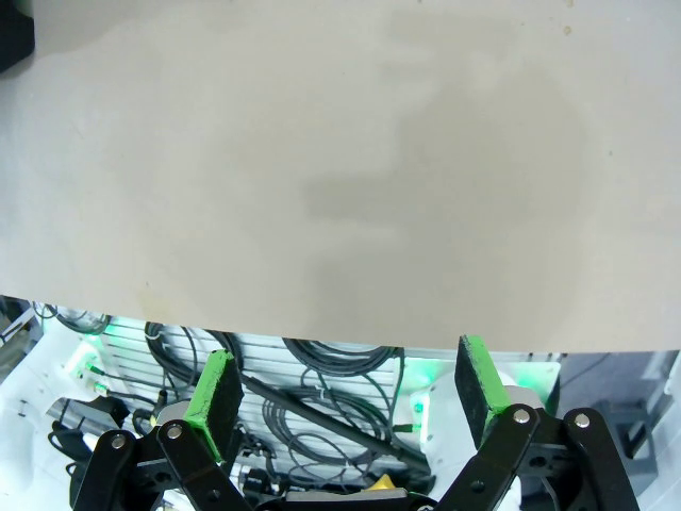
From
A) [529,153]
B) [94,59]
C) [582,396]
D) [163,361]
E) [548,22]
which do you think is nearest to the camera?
[548,22]

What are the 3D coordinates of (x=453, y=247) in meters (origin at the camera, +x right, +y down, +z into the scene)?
(0.083, -0.013, 0.278)

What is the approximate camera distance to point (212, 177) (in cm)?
29.0

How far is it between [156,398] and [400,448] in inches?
20.25

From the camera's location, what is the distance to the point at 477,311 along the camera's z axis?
0.301 m

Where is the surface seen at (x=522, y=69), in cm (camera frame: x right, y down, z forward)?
(11.5, -12.4, 20.4)

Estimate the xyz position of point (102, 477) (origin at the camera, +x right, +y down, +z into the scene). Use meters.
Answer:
(-0.057, 0.051, 0.069)

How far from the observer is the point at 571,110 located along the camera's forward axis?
208 mm

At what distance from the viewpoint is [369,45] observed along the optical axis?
218mm

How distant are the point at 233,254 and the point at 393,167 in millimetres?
155

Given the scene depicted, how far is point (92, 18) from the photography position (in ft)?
0.762

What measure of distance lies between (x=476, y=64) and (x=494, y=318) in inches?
7.79

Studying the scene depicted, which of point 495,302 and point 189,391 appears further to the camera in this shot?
point 189,391

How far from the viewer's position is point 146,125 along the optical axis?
27.7 cm

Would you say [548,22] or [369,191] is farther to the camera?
[369,191]

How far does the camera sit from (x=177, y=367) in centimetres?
64.0

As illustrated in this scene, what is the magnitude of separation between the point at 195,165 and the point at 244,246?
0.079 m

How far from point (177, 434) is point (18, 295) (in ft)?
1.986

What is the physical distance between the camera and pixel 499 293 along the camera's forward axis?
28.8 cm

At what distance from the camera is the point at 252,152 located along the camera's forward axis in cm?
27.3

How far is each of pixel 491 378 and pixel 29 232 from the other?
1.737ft

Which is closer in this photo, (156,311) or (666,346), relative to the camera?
(666,346)

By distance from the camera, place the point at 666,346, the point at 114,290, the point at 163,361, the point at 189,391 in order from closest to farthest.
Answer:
the point at 666,346
the point at 114,290
the point at 163,361
the point at 189,391
